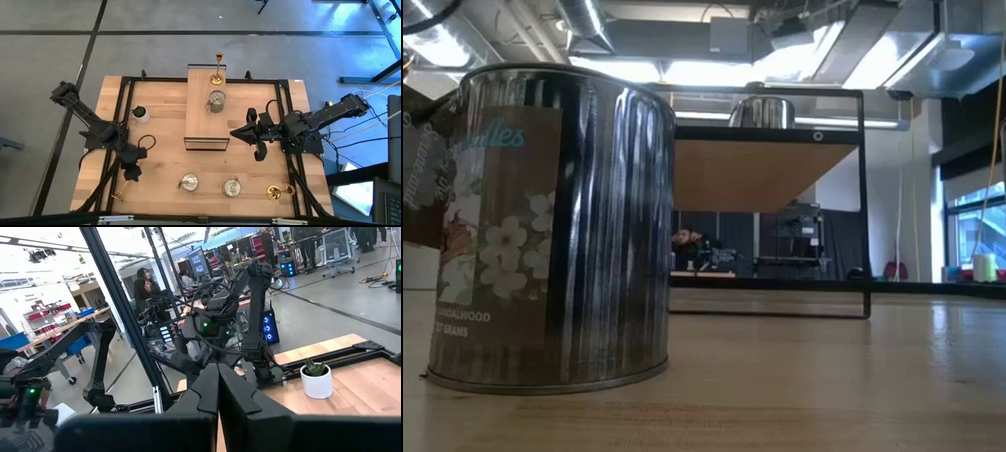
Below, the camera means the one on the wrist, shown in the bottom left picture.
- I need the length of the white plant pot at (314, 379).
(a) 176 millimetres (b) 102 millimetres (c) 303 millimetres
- (b)
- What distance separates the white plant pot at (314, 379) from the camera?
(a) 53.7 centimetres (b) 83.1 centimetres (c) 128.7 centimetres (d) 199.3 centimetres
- (a)
